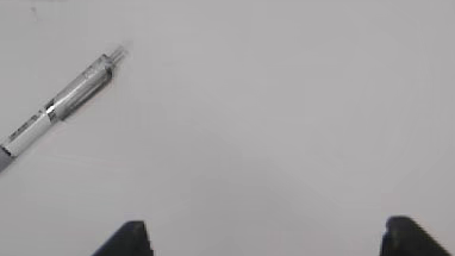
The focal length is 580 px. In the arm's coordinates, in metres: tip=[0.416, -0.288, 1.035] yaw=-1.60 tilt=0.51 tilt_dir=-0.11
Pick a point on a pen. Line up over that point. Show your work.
Pen: pixel (98, 75)
Going straight down, the gripper lands at: (238, 183)
Gap right in the image ≈ -0.089 m
Gap up in the image ≈ 0.069 m
Image right, in the arm's axes = (cos(yaw), sin(yaw)) = (cos(-1.60), sin(-1.60)) = (-0.029, -1.000)
Image up, in the arm's axes = (-sin(yaw), cos(yaw)) = (1.000, -0.029)
Move = gap right × image right + gap up × image up = -0.089 × (-0.029, -1.000) + 0.069 × (1.000, -0.029) = (0.072, 0.087) m
New position = tip + move = (0.416, -0.288) + (0.072, 0.087) = (0.488, -0.201) m
Distance to move = √(0.072² + 0.087²) = 0.113 m
Lined up before moving (within 0.02 m)? 0.113 ≥ 0.02, so no
